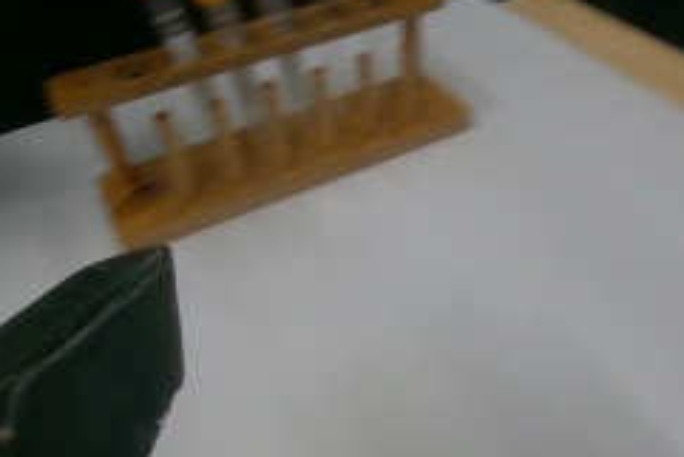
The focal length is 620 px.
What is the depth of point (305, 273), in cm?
34.1
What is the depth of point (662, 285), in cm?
32.7
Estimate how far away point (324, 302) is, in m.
0.326
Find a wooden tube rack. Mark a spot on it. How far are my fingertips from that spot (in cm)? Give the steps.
Where the fingertips would meet: pixel (465, 271), depth ~ 11.2 cm
Wooden tube rack: pixel (171, 194), depth ~ 37.1 cm
Forward = object depth - fingertip depth = 37.1 - 11.2 = 25.9 cm
Right of the fingertips ~ -15.6 cm
Down from the fingertips ~ -3.1 cm
Distance = sqrt(forward**2 + right**2 + down**2) = sqrt(25.9**2 + (-15.6)**2 + (-3.1)**2) = 30.4 cm
